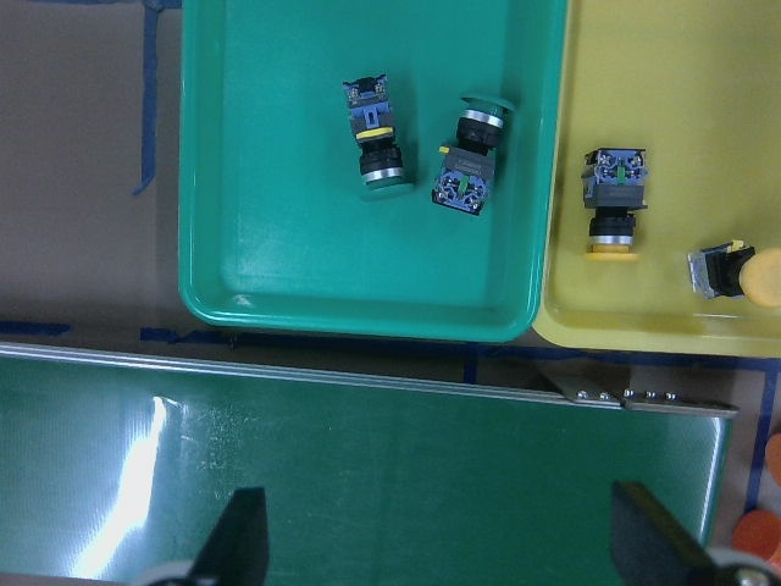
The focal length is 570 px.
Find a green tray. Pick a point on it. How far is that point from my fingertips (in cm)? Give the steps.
Where the fingertips would meet: pixel (434, 497), depth ≈ 16.0 cm
Green tray: pixel (288, 247), depth ≈ 41.3 cm
Ahead = object depth - fingertip depth = 41.3 - 16.0 = 25.3 cm
Right of the fingertips ≈ -8.8 cm
Down from the fingertips ≈ -9.1 cm
Total distance = sqrt(ahead^2 + right^2 + down^2) = sqrt(25.3^2 + (-8.8)^2 + (-9.1)^2) = 28.3 cm
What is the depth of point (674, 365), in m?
0.44
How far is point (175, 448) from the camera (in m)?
0.36
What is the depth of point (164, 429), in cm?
36.1
